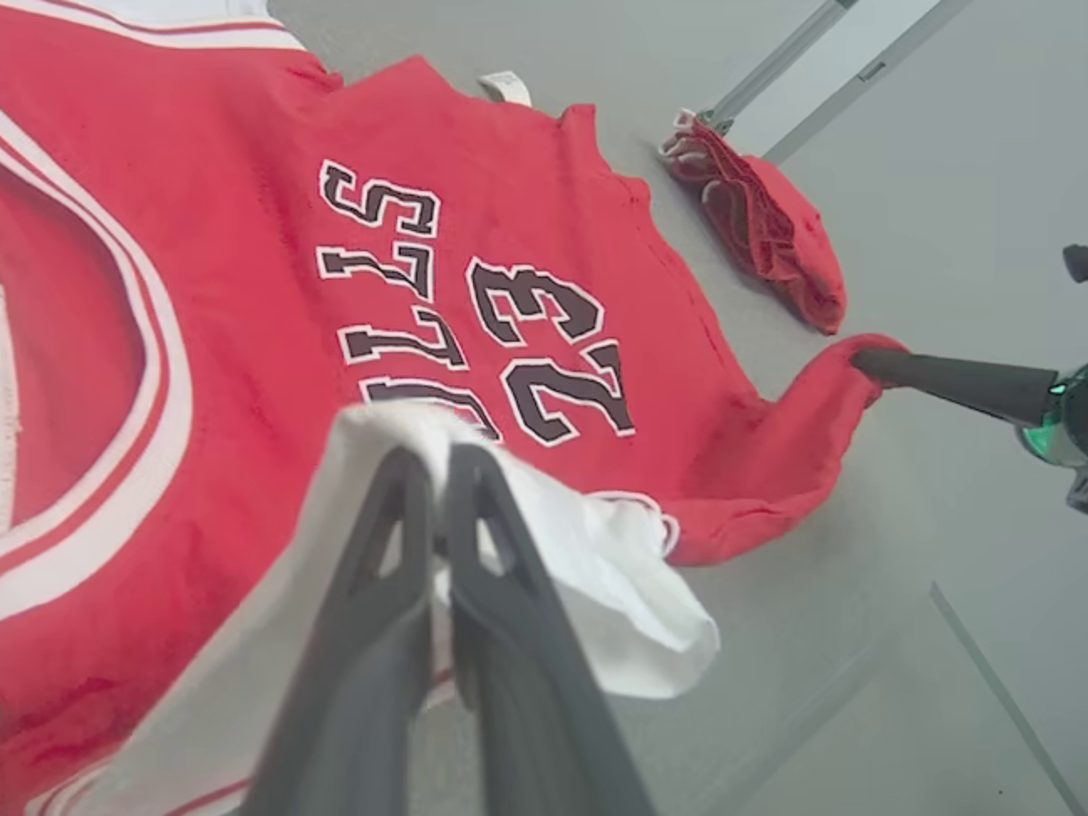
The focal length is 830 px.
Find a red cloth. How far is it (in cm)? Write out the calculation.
Position in the image: (763, 216)
Edges: (678, 128), (843, 310)
Size in pixels = sqrt((843 - 678)**2 + (310 - 128)**2) = 246 px
Physical size ~ 18.5 cm
Depth = focal length * physical size / size in pixels = 830 * 18.5 / 246 = 62.4 cm
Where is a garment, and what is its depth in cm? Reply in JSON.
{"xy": [227, 242], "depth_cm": 27.2}
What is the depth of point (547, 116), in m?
0.51
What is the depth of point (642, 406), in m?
0.38
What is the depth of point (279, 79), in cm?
32.5
